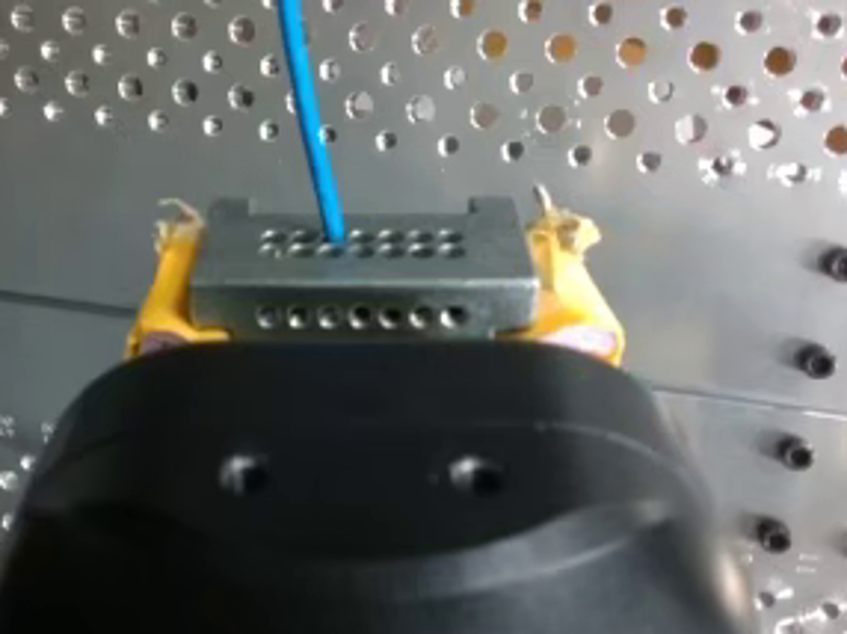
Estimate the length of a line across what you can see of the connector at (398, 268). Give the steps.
Real size ≈ 4.7 cm
Edges: (193, 268), (531, 268)
Apparent size = 531 − 193 = 338 px
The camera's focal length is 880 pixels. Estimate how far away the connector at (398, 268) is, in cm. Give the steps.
Depth = focal length × real size ÷ apparent size = 880 × 4.7 ÷ 338 = 12.2 cm
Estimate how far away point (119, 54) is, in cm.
30.2
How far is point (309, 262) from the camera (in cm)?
12.4
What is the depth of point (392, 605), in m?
0.067
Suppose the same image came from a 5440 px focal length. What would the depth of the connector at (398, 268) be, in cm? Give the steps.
Depth = focal length × real size ÷ apparent size = 5440 × 4.7 ÷ 338 = 75.6 cm
